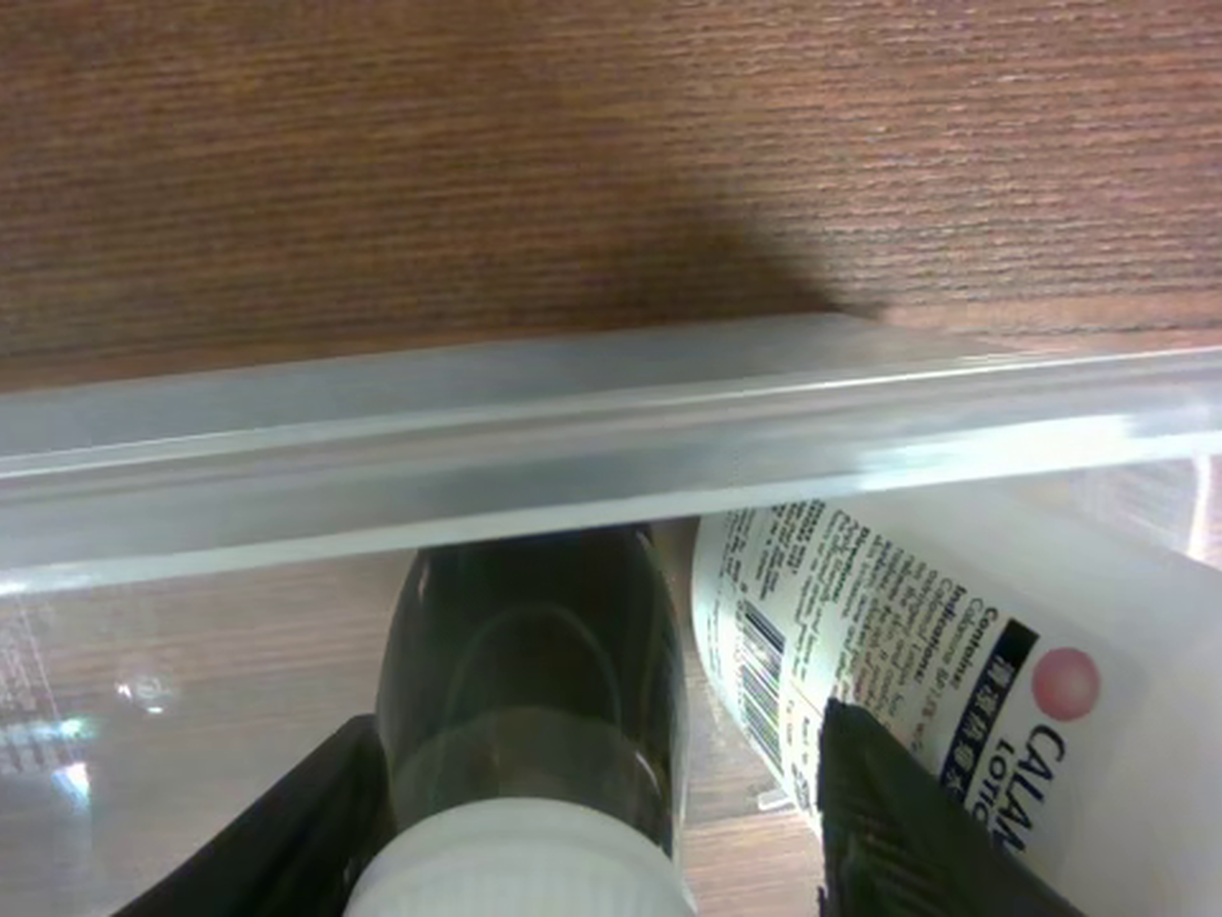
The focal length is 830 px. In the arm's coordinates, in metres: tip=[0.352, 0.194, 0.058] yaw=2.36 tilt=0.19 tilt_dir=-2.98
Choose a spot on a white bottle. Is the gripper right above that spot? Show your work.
White bottle: pixel (1144, 714)
Going straight down, the gripper lands at: (535, 540)
Error right in the picture ~ 0.043 m
Error up in the picture ~ 0.022 m (measured parallel to the ground, though from here the point appears below the landing spot)
Picture right, in the arm's axes = (cos(yaw), sin(yaw)) = (cos(2.36), sin(2.36)) = (-0.710, 0.704)
Picture up, in the arm's axes = (-sin(yaw), cos(yaw)) = (-0.704, -0.710)
Move = error right * picture right + error up * picture up = 0.043 * (-0.710, 0.704) + 0.022 * (-0.704, -0.710) = (-0.046, 0.015) m
Target = tip + move = (0.352, 0.194) + (-0.046, 0.015) = (0.306, 0.209) m
Length of the move = sqrt((-0.046)**2 + 0.015**2) = 0.048 m
Lined up (within 0.02 m)? 0.048 >= 0.02, so no
